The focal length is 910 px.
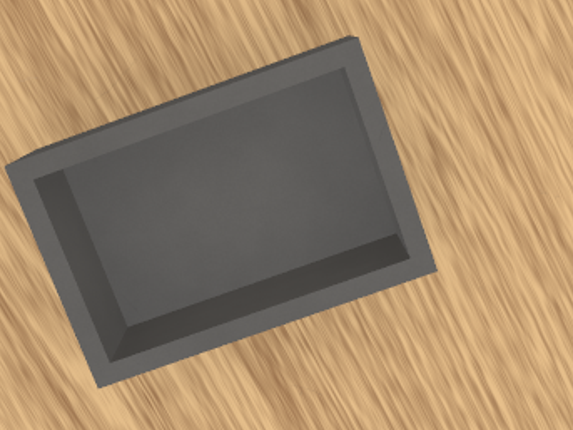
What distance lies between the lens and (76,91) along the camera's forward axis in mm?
295

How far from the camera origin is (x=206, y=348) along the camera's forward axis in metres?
0.276

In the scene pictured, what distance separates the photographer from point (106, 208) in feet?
0.983

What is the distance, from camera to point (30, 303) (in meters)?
0.310

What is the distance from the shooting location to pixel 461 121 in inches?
11.72

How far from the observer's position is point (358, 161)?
0.297 m

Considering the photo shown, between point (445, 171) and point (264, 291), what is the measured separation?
72mm

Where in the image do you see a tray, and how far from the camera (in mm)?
(224, 213), 300 mm

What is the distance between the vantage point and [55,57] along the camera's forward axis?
29.2 centimetres

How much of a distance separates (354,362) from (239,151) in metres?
0.084

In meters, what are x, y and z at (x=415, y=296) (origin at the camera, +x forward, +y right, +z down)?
(0.310, 0.044, 0.028)

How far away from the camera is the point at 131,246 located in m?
0.303

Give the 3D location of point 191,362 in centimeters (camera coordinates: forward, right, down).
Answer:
(31.5, -3.3, 5.1)
